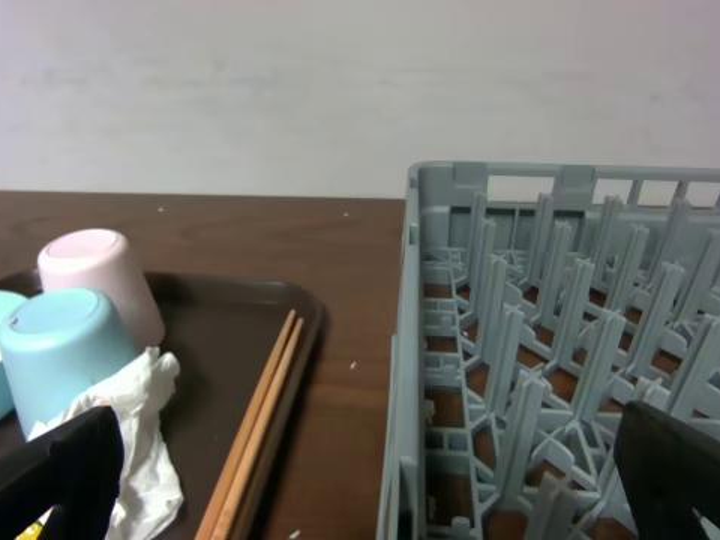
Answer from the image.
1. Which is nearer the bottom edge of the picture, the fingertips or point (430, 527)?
Point (430, 527) is closer to the bottom edge than the fingertips.
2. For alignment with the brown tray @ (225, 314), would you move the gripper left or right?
Left for the brown tray @ (225, 314).
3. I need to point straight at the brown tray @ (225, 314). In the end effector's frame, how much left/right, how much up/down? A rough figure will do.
Move 12 cm left and 13 cm down.
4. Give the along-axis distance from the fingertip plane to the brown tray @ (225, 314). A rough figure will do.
Around 28 cm to go.
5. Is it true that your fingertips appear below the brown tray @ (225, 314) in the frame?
Yes.
